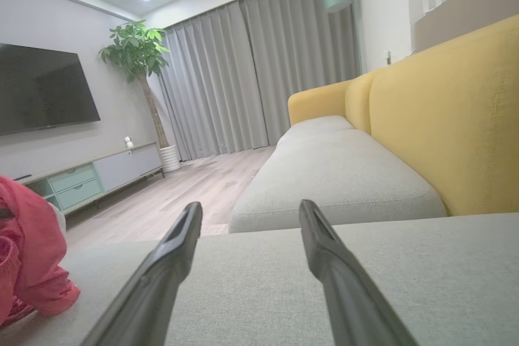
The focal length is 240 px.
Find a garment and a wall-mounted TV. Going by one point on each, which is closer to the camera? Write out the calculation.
Garment: at (13, 281), depth ≈ 30.5 cm
Wall-mounted TV: at (17, 90), depth ≈ 197.1 cm
Compare the depths: 30.5 < 197.1
Closer: garment
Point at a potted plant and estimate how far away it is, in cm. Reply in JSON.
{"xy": [137, 49], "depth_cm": 305.5}
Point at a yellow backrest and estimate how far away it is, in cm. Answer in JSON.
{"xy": [465, 99], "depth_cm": 47.9}
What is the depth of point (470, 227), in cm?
35.5
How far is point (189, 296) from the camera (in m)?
0.330
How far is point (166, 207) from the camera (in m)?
2.010
